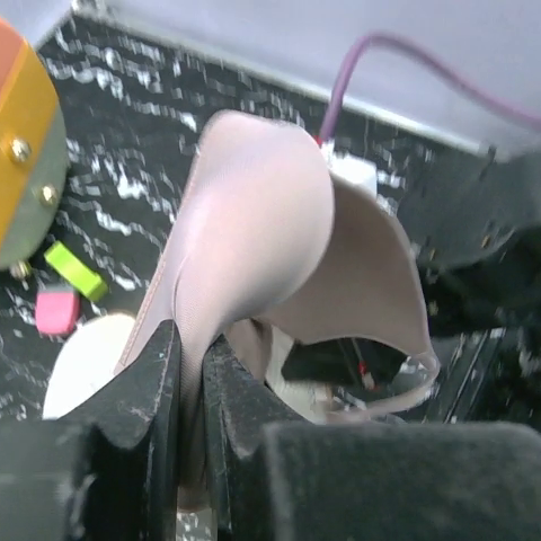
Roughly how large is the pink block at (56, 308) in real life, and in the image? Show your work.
Actual size ~ 4.9 cm
Endpoints: (56, 291), (56, 335)
Size in pixels = 335 - 291 = 44 px
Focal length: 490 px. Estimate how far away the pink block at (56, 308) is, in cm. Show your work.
Distance = focal length * actual size / size in pixels = 490 * 4.9 / 44 = 54.6 cm
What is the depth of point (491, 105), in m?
0.556
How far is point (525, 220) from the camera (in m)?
0.193
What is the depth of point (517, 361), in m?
0.429
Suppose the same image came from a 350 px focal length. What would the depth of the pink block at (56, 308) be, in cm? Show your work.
Distance = focal length * actual size / size in pixels = 350 * 4.9 / 44 = 39.0 cm
